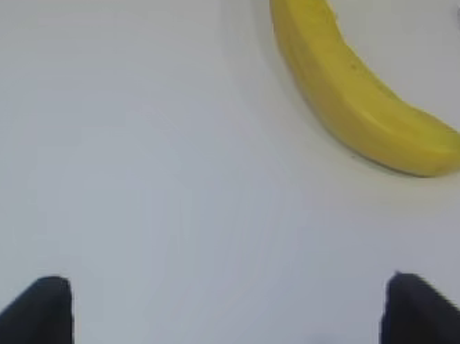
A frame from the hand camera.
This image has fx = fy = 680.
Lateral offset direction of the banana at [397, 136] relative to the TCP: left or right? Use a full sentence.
To bring the tool in line with the banana, nudge it right.
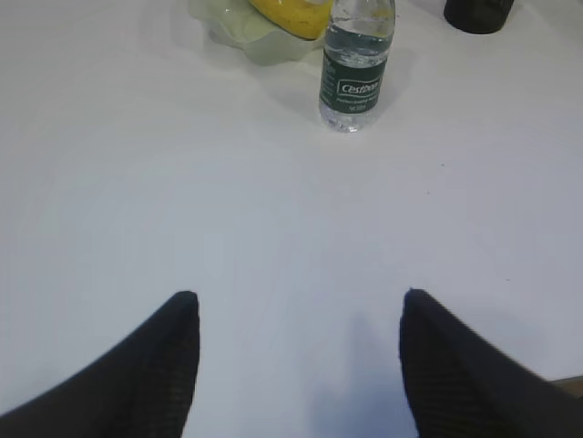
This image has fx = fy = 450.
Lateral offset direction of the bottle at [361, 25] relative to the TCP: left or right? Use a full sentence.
To bring the tool in line with the bottle at [361, 25], nudge it right.
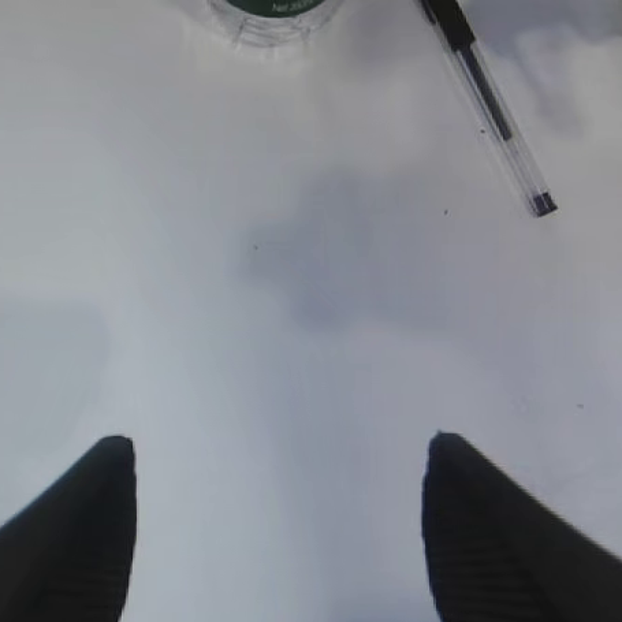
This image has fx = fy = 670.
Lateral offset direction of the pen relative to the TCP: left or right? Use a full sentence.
To bring the tool in line with the pen, nudge it right.
